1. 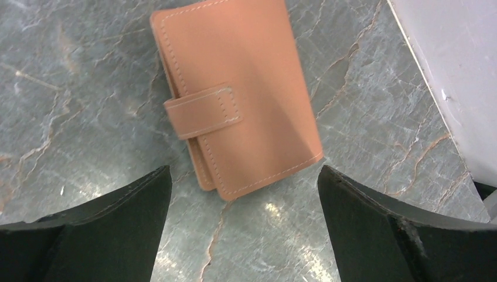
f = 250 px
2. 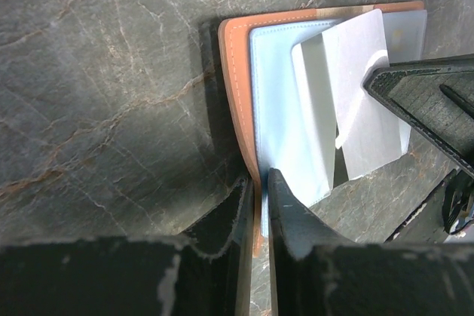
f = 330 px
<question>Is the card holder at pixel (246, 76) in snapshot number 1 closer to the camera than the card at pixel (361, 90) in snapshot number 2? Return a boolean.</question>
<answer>true</answer>
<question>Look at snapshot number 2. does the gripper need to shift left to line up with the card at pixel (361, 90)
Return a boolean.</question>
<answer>false</answer>
